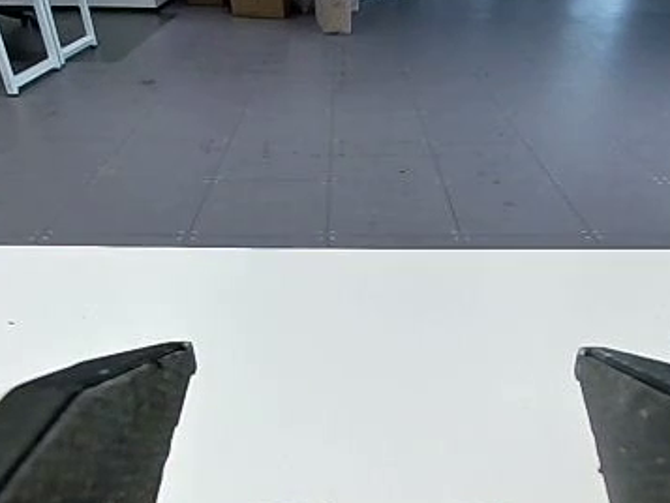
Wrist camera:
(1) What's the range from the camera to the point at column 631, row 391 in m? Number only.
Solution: 0.074
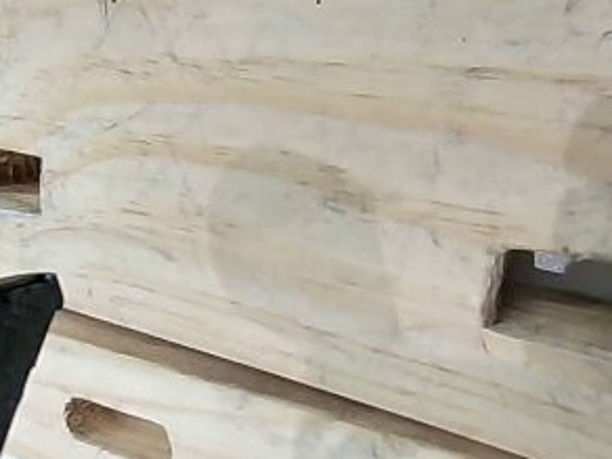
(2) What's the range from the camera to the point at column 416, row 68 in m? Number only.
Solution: 0.123
